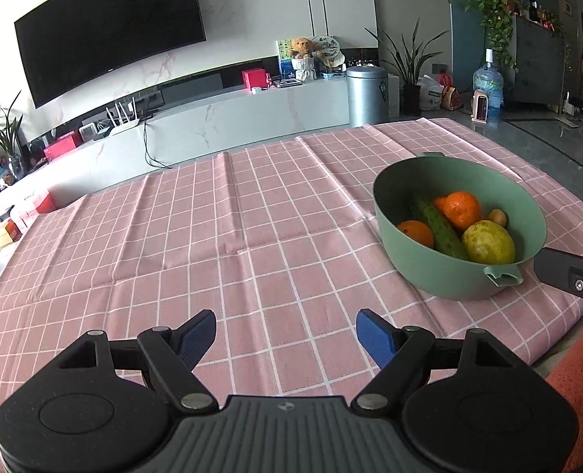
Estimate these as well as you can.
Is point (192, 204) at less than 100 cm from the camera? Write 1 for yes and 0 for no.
1
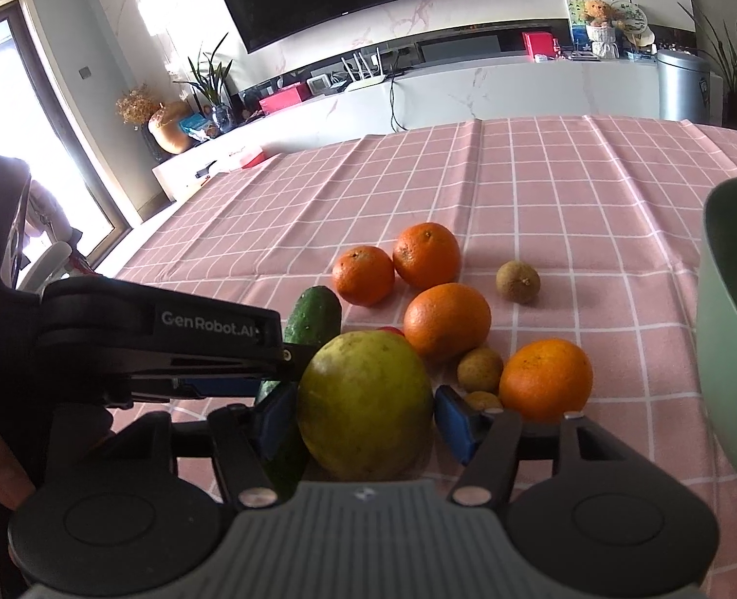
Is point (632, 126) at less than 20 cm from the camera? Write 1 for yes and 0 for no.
0
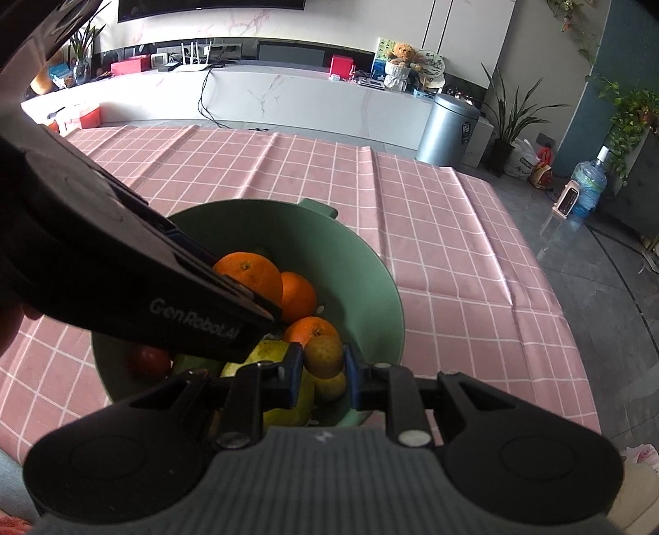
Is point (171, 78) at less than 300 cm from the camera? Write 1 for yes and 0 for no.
1
